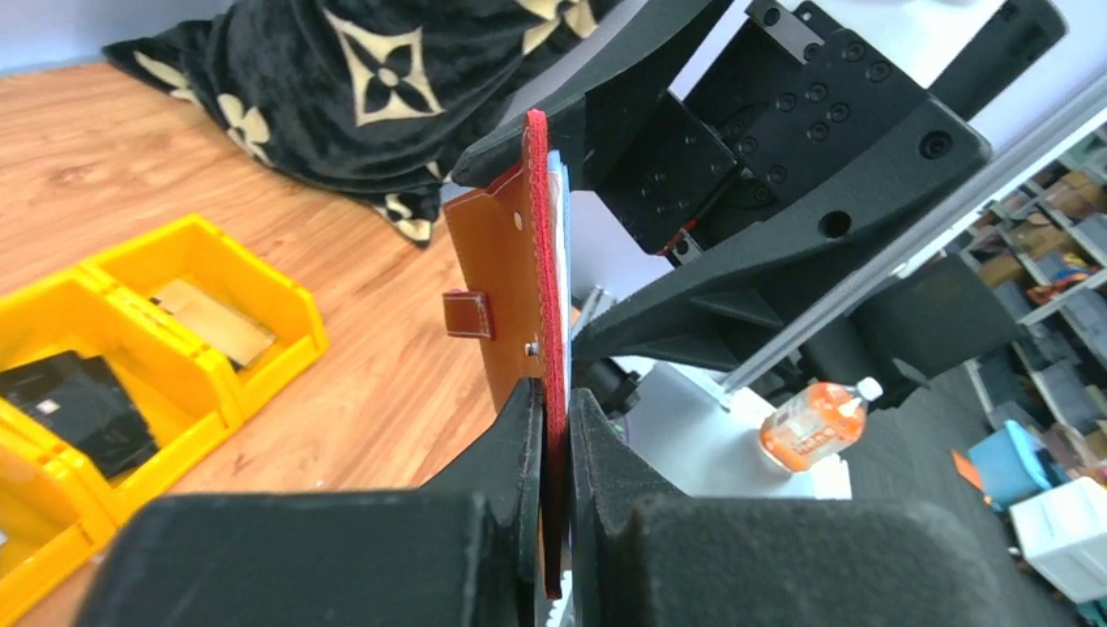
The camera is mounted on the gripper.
[INFO] the bottle near (x=816, y=423) grasp width (centimeters): 10.5
[INFO] the bottle near (x=816, y=423) max extent (centimeters): 20.3
[INFO] the bottle near (x=816, y=423) range from camera (centimeters): 87.3
